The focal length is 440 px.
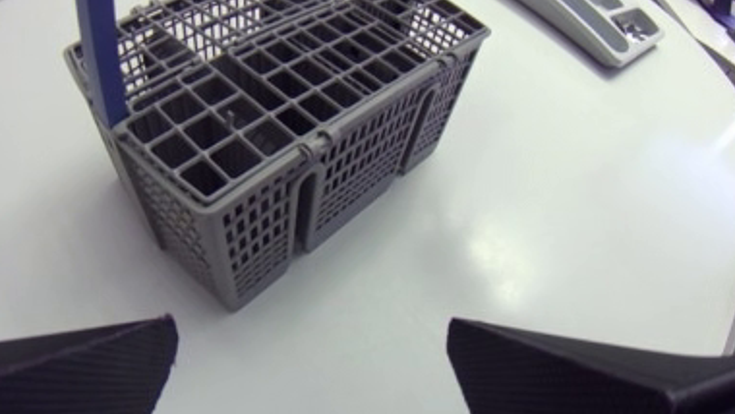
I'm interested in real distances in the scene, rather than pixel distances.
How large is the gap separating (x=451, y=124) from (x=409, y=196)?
0.310 feet

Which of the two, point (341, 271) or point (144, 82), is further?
point (341, 271)

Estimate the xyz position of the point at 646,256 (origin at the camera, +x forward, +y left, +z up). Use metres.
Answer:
(0.341, -0.257, -0.042)

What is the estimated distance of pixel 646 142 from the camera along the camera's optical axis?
1.438 feet

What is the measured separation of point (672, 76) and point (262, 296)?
0.70 meters

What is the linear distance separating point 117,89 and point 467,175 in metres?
0.27

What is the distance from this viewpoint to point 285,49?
0.706ft

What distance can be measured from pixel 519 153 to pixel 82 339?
14.55 inches

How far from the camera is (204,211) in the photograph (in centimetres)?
15.4

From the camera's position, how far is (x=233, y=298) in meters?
0.23

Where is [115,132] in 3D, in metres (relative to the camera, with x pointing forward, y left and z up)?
(0.164, 0.107, 0.033)

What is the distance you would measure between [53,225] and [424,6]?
0.30 metres

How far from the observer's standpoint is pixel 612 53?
477 millimetres

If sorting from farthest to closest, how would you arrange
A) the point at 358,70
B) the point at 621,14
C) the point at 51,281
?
the point at 621,14 > the point at 51,281 > the point at 358,70

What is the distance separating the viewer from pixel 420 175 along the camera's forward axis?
1.107 feet

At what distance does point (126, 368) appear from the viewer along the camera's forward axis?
0.07m

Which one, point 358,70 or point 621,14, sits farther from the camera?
point 621,14

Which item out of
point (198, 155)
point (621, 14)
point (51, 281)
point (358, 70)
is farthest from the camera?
point (621, 14)

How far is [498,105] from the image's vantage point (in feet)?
1.33

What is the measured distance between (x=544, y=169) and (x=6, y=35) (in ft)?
1.98

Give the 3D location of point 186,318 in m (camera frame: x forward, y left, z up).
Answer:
(0.241, 0.108, -0.067)

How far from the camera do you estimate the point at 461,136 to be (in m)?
0.37

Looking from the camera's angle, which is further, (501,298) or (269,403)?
(501,298)
